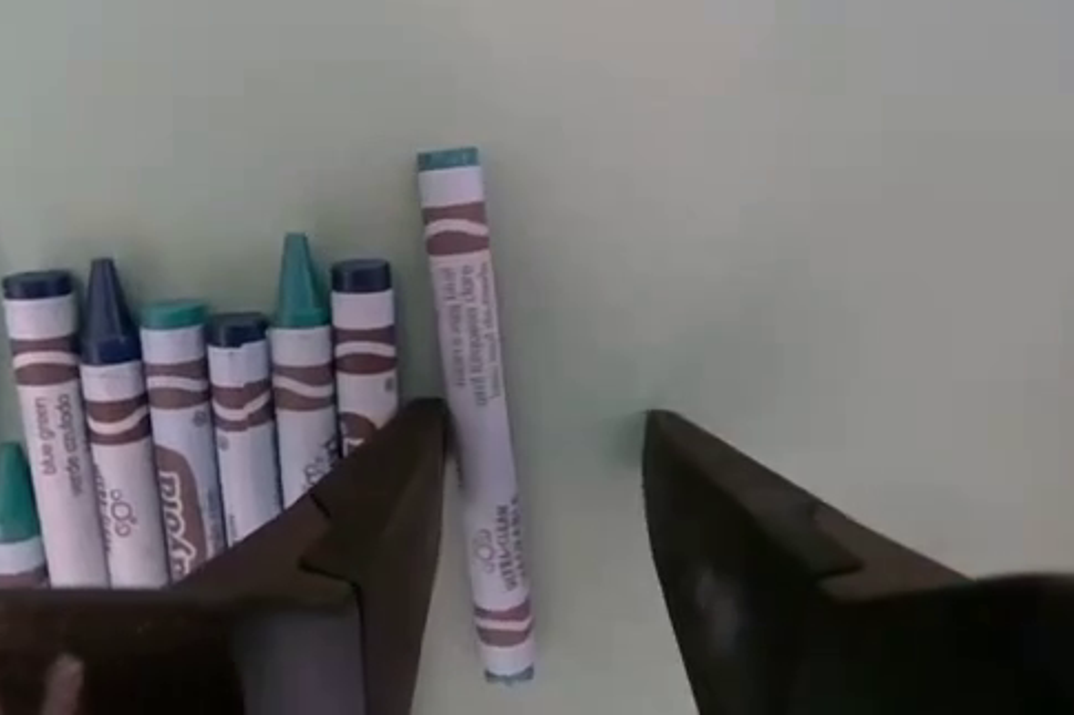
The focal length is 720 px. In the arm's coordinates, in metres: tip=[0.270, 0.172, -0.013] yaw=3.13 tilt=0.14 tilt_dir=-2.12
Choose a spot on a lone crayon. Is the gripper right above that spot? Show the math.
Lone crayon: pixel (477, 410)
Where the gripper would land: (540, 442)
Gap right in the picture ≈ -0.010 m
Gap up in the picture ≈ 0.008 m
Picture right, in the arm's axes = (cos(yaw), sin(yaw)) = (cos(3.13), sin(3.13)) = (-1.000, 0.012)
Picture up, in the arm's axes = (-sin(yaw), cos(yaw)) = (-0.012, -1.000)
Move = gap right · picture right + gap up · picture up = -0.010 · (-1.000, 0.012) + 0.008 · (-0.012, -1.000) = (0.010, -0.008) m
Target = tip + move = (0.270, 0.172) + (0.010, -0.008) = (0.280, 0.164) m
Distance to move = √(0.010² + (-0.008)²) = 0.013 m
Lined up (within 0.02 m)? 0.013 < 0.02, so yes
